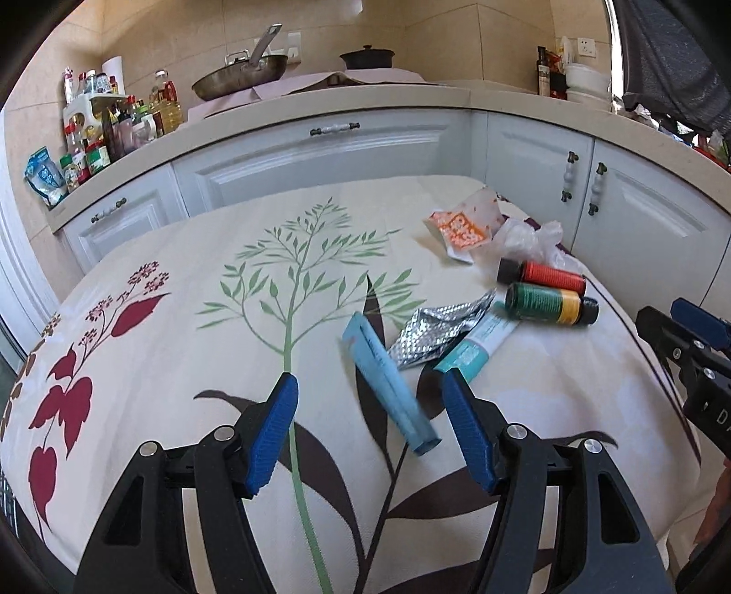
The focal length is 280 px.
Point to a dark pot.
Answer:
(368, 57)

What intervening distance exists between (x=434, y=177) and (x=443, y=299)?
1.039 ft

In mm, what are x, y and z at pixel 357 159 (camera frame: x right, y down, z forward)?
(-29, -371, 636)

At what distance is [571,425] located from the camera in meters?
0.111

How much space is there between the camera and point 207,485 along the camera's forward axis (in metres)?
0.051

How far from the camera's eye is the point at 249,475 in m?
0.062

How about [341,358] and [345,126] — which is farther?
[345,126]

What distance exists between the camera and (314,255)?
25.5 centimetres

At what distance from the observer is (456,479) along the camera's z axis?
4.11 inches

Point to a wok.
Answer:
[240,79]

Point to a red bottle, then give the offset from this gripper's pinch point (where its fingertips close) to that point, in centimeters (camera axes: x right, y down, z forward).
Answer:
(543, 273), offset (12.7, -6.0, 4.5)

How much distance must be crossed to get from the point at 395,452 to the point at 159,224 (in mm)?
712

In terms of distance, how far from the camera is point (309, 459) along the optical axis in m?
0.118

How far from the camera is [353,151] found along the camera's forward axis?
0.621 meters

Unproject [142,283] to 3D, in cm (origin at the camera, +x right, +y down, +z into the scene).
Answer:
(-28.5, -2.9, 26.7)

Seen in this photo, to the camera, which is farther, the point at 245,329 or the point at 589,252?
the point at 589,252

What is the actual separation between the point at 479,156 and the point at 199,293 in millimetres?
807

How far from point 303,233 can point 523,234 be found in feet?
0.730

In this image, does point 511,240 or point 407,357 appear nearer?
point 407,357

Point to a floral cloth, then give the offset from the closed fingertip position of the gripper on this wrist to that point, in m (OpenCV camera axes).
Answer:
(192, 320), offset (-0.149, -0.024, 0.072)

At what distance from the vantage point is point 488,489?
61 millimetres

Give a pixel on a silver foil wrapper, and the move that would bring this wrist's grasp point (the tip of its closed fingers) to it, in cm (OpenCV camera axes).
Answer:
[438, 327], offset (4.0, -2.3, 3.0)

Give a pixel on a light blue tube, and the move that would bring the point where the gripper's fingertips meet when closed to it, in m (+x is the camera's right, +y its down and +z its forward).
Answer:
(389, 384), offset (0.010, 0.002, 0.001)
